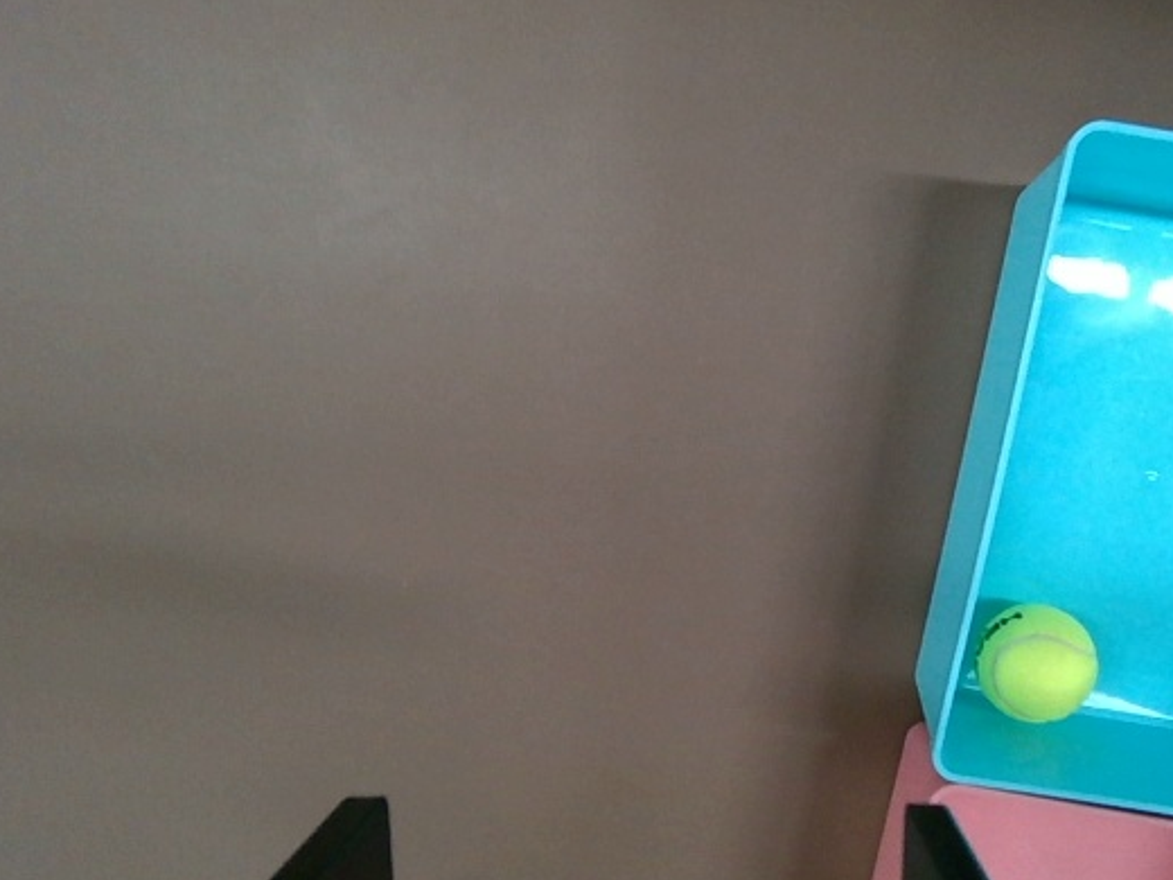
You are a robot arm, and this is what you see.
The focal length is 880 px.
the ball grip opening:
67mm
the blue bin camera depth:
447mm
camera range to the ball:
478mm
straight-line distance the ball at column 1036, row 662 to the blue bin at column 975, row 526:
92mm
